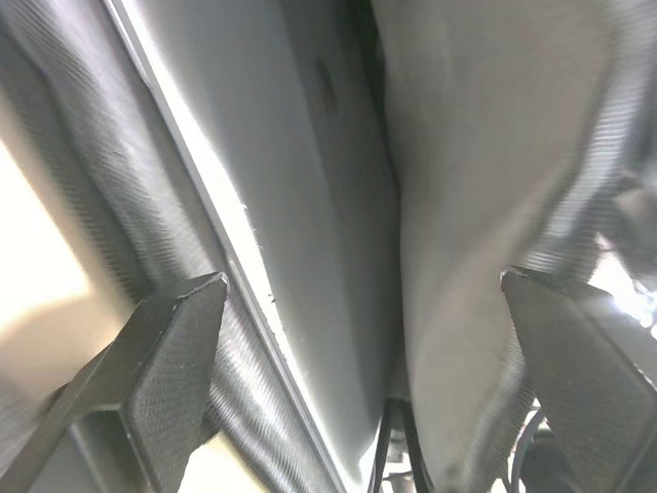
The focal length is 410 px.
**Guess how far the surface at (87, 72) is from the lens. (in cm)**
7.8

**Now determine: the surface at (629, 369) or the surface at (193, 332), which is farther from the camera?**
surface at (193, 332)

**From the camera, how far is the surface at (51, 399) (cm)?**
7.8

